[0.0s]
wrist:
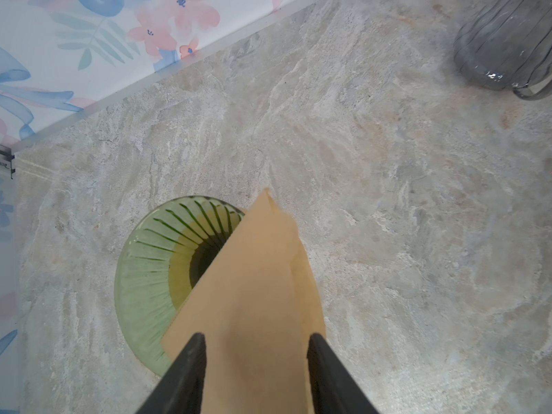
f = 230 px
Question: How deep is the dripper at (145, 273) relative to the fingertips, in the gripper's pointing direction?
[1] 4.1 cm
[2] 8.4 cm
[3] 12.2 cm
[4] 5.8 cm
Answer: 4

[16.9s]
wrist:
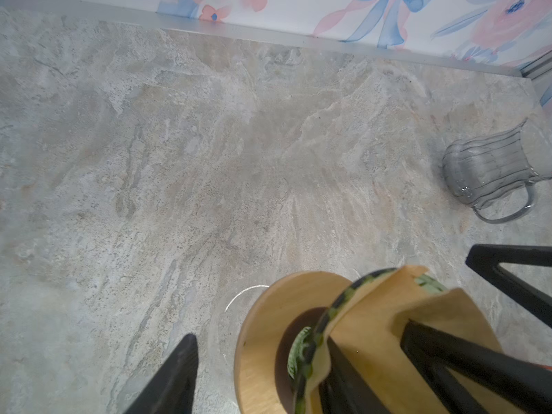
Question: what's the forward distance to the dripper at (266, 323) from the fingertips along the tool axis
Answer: 2.9 cm.

